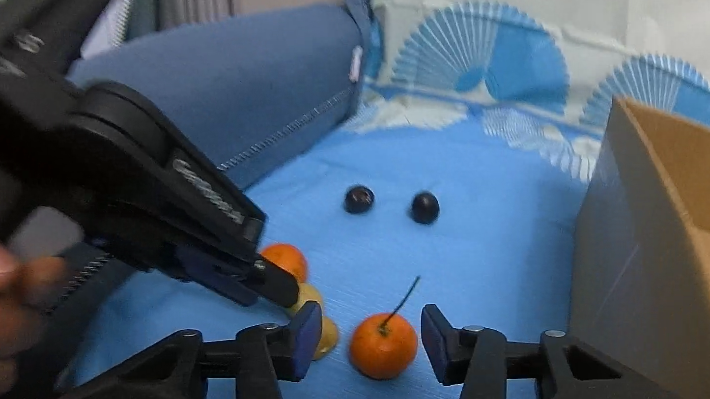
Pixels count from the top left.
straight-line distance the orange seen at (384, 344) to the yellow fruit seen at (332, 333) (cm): 3
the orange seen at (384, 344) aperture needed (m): 0.04
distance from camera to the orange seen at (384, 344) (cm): 19
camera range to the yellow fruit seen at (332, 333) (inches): 8
